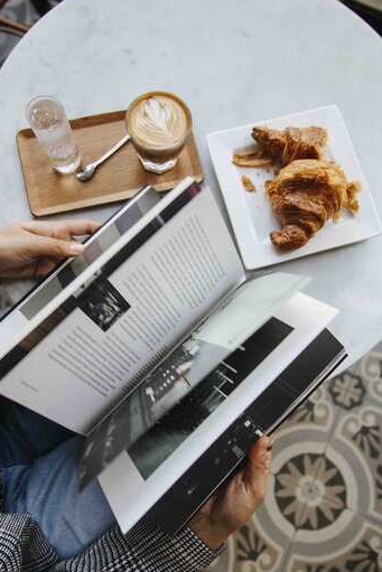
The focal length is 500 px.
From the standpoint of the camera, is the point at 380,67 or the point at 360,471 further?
the point at 360,471

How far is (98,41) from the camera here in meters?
1.06

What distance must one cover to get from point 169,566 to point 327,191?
71 centimetres

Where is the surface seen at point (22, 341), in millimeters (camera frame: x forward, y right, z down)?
(592, -201, 67)

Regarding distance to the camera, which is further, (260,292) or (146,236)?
(260,292)

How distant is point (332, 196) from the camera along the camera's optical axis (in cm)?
90

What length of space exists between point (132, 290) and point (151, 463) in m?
0.27

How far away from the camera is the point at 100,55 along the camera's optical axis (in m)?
1.05

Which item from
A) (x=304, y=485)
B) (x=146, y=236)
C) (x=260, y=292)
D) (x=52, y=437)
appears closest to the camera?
(x=146, y=236)

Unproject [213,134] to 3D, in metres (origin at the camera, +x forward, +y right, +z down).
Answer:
(0.97, 0.04, -0.29)

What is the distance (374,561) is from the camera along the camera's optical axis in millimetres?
1463

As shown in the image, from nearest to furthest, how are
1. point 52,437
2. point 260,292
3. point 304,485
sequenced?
point 260,292 → point 52,437 → point 304,485

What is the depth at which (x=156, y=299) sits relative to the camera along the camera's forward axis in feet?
2.28

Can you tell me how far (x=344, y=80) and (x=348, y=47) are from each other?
0.08 m

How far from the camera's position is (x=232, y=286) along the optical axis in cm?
82

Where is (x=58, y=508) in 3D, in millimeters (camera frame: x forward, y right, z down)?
(929, -249, 419)

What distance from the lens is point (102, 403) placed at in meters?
0.75

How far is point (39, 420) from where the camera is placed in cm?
103

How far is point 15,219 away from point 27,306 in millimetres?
229

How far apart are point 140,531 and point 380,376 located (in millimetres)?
1019

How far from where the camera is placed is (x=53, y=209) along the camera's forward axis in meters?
0.96

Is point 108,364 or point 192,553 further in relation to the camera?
point 192,553

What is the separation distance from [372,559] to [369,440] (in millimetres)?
335
